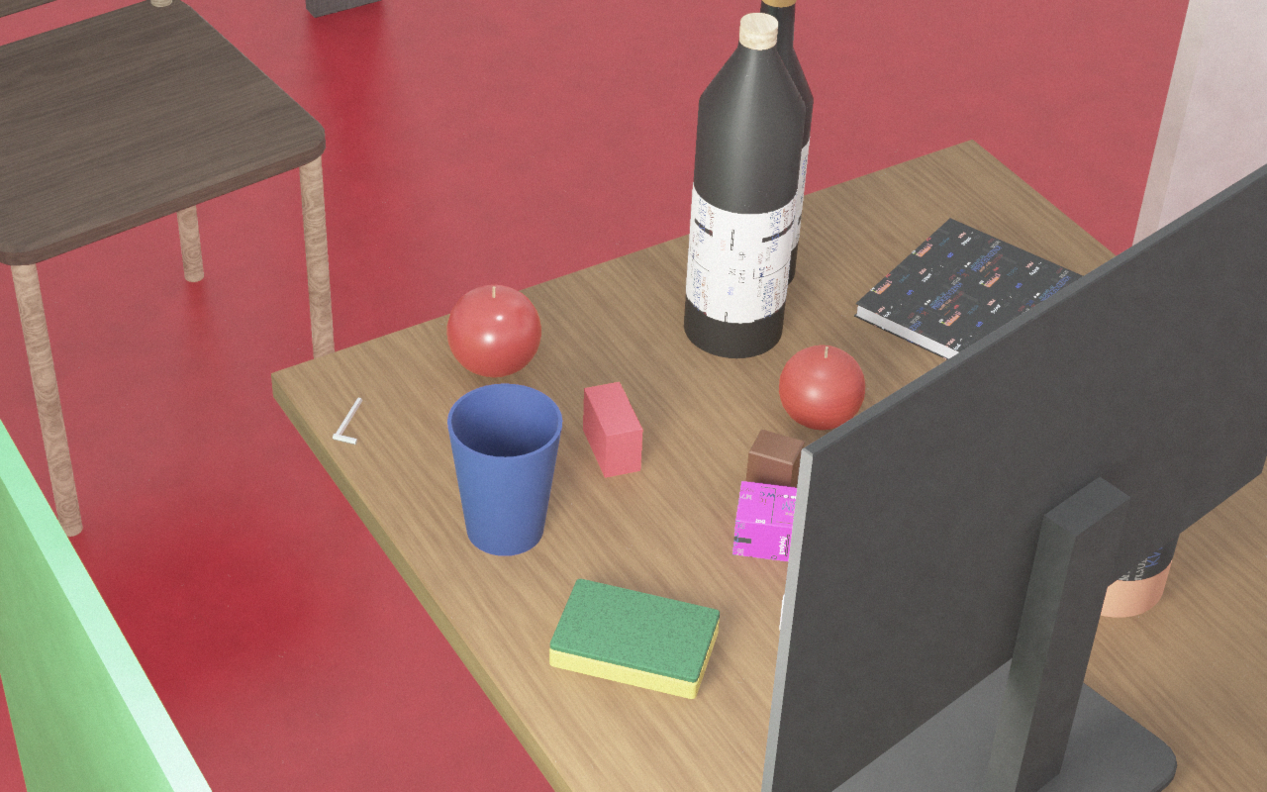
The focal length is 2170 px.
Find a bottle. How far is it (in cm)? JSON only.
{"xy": [743, 198], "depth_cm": 178.4}
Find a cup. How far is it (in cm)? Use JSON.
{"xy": [511, 483], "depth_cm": 163.8}
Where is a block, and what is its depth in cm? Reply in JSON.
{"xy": [774, 459], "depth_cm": 172.7}
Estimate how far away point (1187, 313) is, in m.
1.348
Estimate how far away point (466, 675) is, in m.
2.615
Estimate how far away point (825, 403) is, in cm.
178.5
